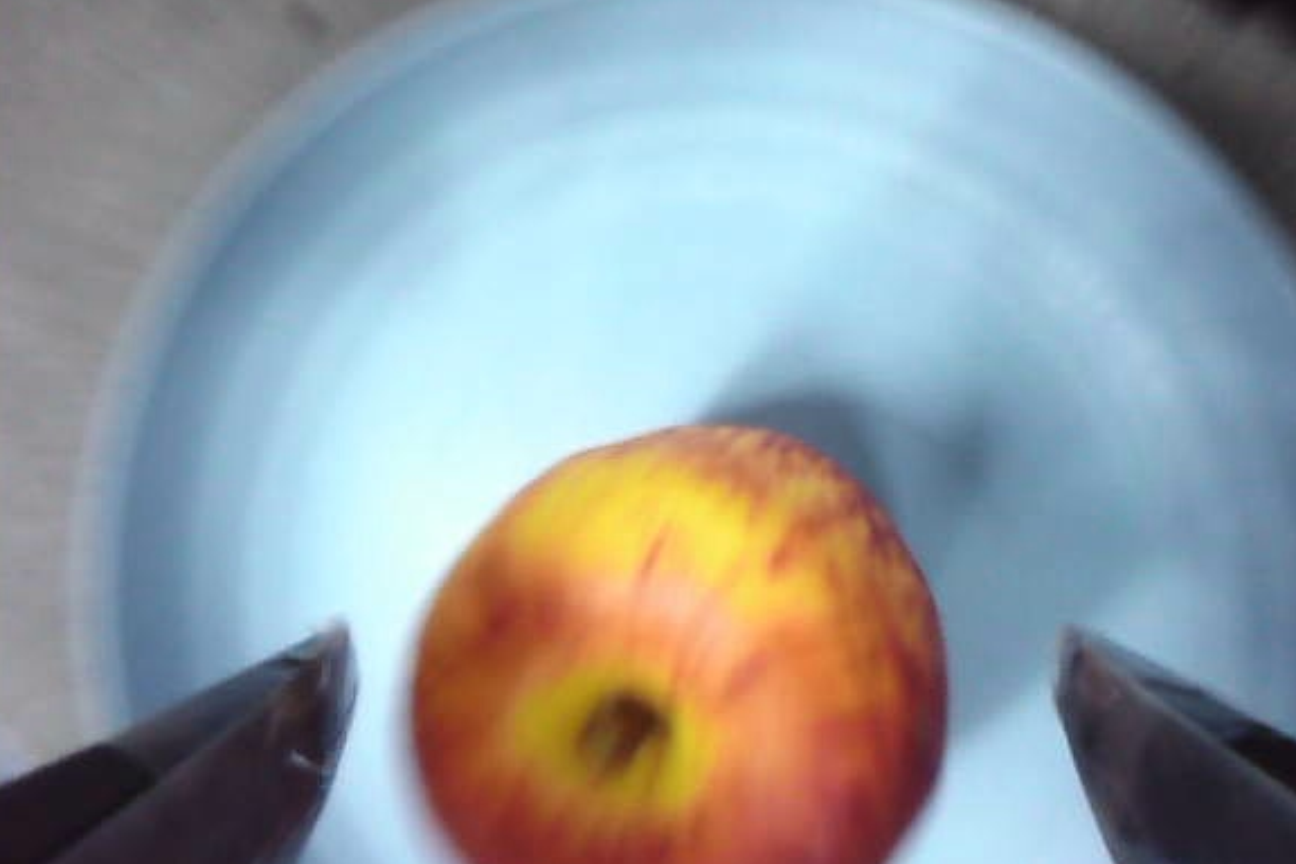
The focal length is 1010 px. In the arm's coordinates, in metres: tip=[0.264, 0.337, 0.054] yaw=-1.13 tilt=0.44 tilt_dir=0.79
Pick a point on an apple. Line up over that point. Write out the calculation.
Apple: pixel (678, 691)
Spot straight below the gripper: (712, 653)
Offset right in the image ~ 0.001 m
Offset up in the image ~ 0.000 m
Image right, in the arm's axes = (cos(yaw), sin(yaw)) = (cos(-1.13), sin(-1.13)) = (0.427, -0.904)
Image up, in the arm's axes = (-sin(yaw), cos(yaw)) = (0.904, 0.427)
Move = offset right * image right + offset up * image up = 0.001 * (0.427, -0.904) + 0.000 * (0.904, 0.427) = (0.000, -0.001) m
Goal = tip + move = (0.264, 0.337) + (0.000, -0.001) = (0.264, 0.336) m
Length of the move = sqrt(0.000**2 + (-0.001)**2) = 0.001 m
Lined up before the move (within 0.02 m)? 0.001 < 0.02, so yes
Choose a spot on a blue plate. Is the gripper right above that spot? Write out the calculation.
Blue plate: pixel (813, 192)
Spot straight below the gripper: (712, 653)
Offset right in the image ~ 0.011 m
Offset up in the image ~ 0.070 m
Image right, in the arm's axes = (cos(yaw), sin(yaw)) = (cos(-1.13), sin(-1.13)) = (0.427, -0.904)
Image up, in the arm's axes = (-sin(yaw), cos(yaw)) = (0.904, 0.427)
Move = offset right * image right + offset up * image up = 0.011 * (0.427, -0.904) + 0.070 * (0.904, 0.427) = (0.068, 0.020) m
Goal = tip + move = (0.264, 0.337) + (0.068, 0.020) = (0.332, 0.357) m
Length of the move = sqrt(0.068**2 + 0.020**2) = 0.071 m
Lined up (within 0.02 m)? 0.071 >= 0.02, so no
